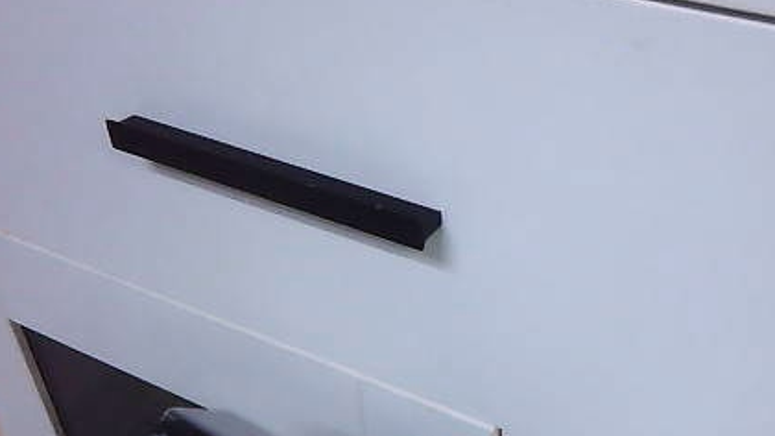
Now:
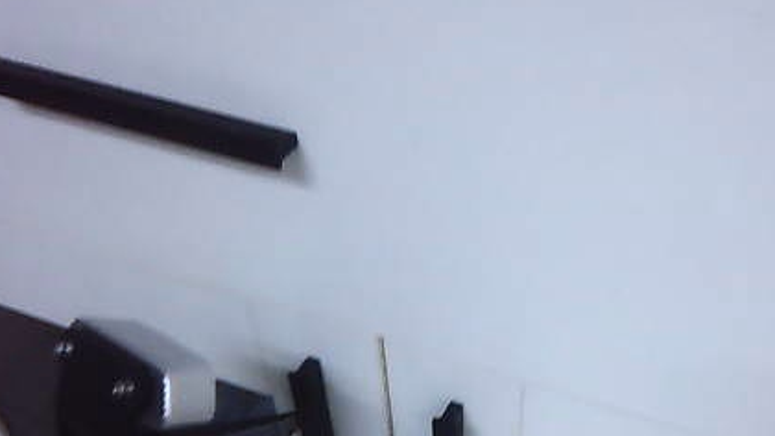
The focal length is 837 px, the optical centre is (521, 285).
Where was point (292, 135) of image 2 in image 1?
[437, 214]
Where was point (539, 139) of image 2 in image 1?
[710, 236]
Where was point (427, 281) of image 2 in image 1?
[559, 375]
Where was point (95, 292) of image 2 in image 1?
[201, 357]
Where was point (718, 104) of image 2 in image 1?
out of view
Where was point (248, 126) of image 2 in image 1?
[388, 202]
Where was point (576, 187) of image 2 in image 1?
[746, 289]
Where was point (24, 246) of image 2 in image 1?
[137, 305]
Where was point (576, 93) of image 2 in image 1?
[760, 189]
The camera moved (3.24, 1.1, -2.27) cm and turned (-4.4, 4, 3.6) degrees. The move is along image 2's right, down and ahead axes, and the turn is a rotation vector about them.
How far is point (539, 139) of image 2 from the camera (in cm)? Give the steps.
Same point in image 1: (710, 236)
Lens distortion: small
With the camera's turn undone = (710, 236) rotated by (4.4, -4, -3.6) degrees = (645, 162)
Parallax in x = 645 − 539 = 106 px
Pixels from centre = 645 − 521 = 124 px
Depth = (focal length × move right − pixels from centre × move ahead) / parallax = (837 × 3.24 − 124 × (-2.27)) / 106 = (2711.88 − (-281.48)) / 106 = 2993.36 / 106 = 28.2 cm
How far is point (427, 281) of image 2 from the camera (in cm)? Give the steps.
Same point in image 1: (559, 375)
Lens distortion: small
With the camera's turn undone = (559, 375) rotated by (4.4, -4, -3.6) degrees = (504, 310)
Parallax in x = 504 − 427 = 77 px
Pixels from centre = 504 − 521 = -17 px
Depth = (focal length × move right − pixels from centre × move ahead) / parallax = (837 × 3.24 − (-17) × (-2.27)) / 77 = (2711.88 − 38.59) / 77 = 2673.29 / 77 = 34.7 cm
